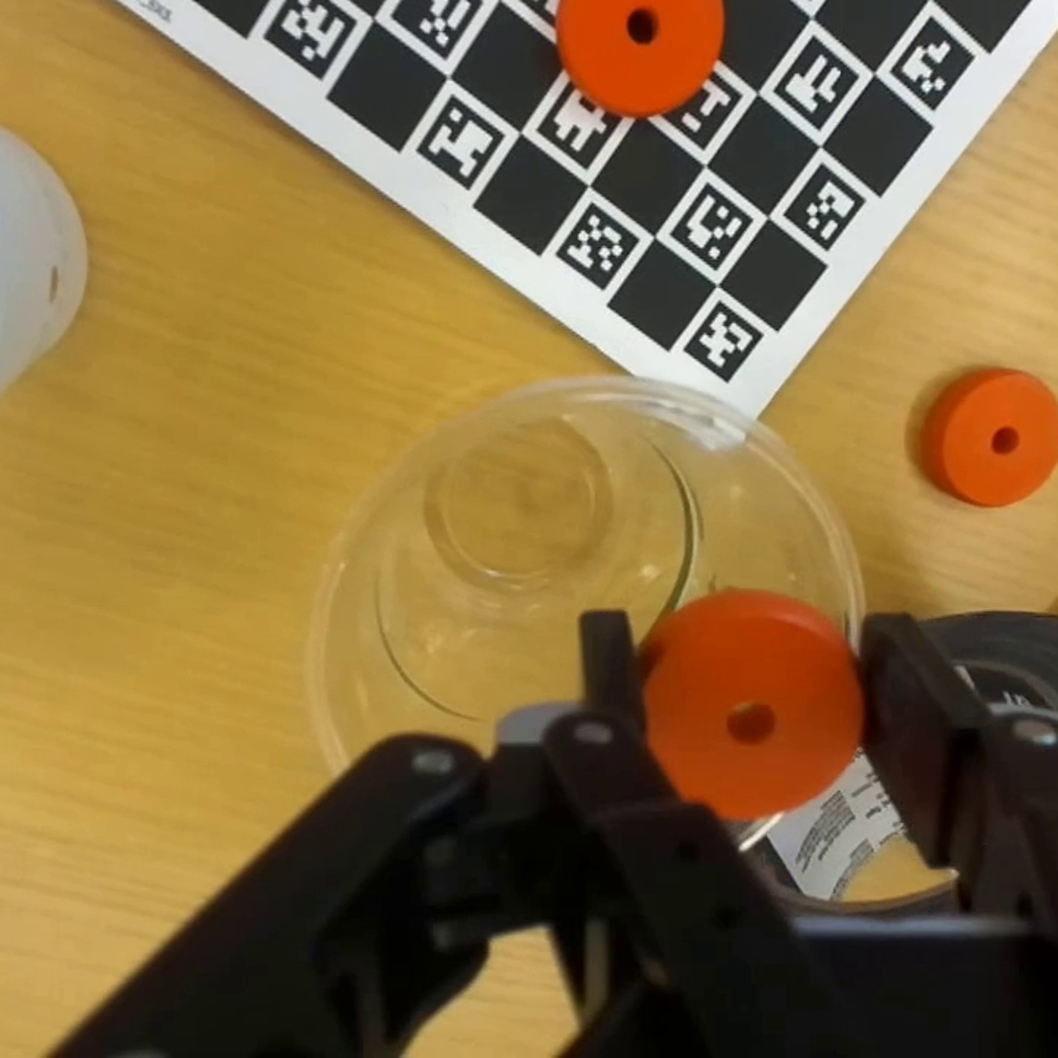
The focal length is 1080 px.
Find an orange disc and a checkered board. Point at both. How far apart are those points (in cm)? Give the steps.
Orange disc: pixel (639, 46), depth ~ 23.9 cm
Checkered board: pixel (691, 229), depth ~ 26.3 cm
Difference across the image ~ 3.7 cm
Depth difference = 26.3 - 23.9 = 2.4 cm
Distance = sqrt(difference across the image**2 + depth difference**2) = sqrt(3.7**2 + 2.4**2) = 4.4 cm
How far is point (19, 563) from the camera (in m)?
0.270
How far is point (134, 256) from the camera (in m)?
0.254
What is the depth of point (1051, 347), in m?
0.295
